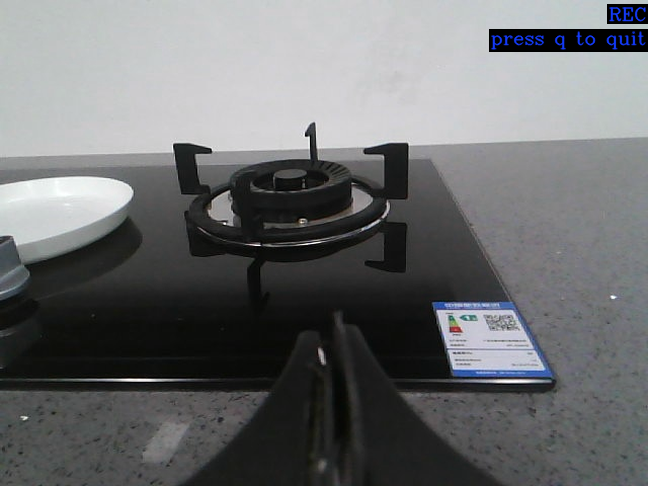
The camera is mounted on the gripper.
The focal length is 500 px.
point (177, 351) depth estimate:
26.7 cm
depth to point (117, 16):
65.5 cm
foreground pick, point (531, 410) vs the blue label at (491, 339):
Point (531, 410)
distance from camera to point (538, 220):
42.8 cm
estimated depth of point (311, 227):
38.6 cm
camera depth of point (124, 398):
24.2 cm
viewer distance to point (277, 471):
6.0 cm
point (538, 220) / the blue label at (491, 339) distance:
20.3 cm
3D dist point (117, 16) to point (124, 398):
57.4 cm
